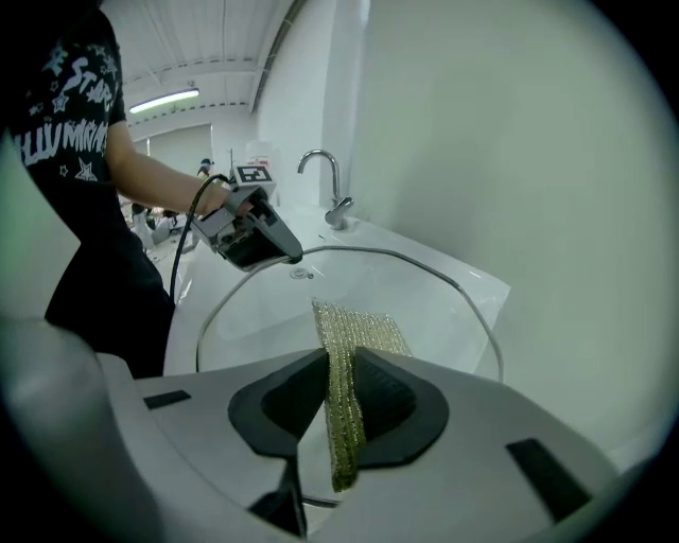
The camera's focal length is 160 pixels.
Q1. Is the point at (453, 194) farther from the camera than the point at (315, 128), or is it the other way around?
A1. The point at (315, 128)

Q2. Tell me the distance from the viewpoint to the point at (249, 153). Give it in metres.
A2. 1.235 m

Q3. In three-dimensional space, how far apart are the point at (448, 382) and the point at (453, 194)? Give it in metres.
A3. 0.513 m

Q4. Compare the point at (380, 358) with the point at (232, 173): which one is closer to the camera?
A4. The point at (380, 358)

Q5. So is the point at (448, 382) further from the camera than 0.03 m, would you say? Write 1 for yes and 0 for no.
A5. 1

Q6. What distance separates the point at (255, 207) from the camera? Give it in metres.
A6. 0.231 m

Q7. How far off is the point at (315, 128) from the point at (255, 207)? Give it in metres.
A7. 0.706 m

